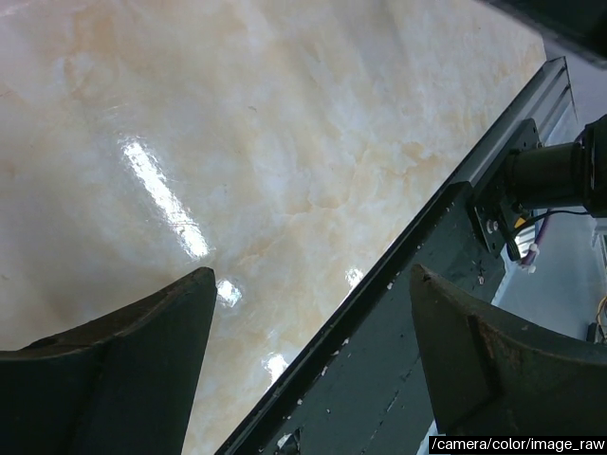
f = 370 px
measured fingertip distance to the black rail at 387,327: 12.8 centimetres
